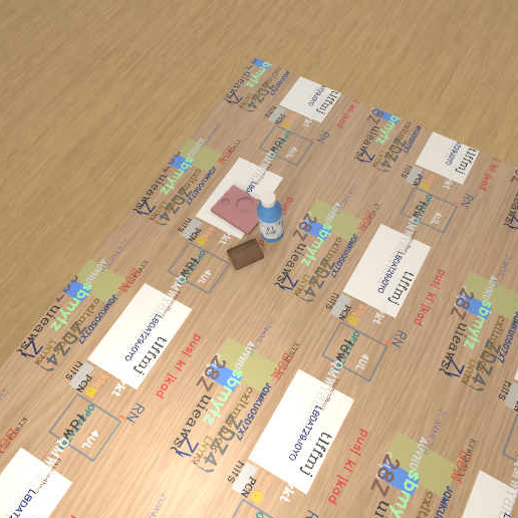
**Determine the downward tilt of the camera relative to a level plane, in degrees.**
64

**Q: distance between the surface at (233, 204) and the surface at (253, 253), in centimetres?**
13.0

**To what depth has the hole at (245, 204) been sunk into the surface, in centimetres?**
0.5

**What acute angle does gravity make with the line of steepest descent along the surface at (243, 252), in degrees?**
89

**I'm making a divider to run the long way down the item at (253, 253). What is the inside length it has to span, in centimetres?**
6.6

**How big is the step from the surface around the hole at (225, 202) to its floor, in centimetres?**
0.5

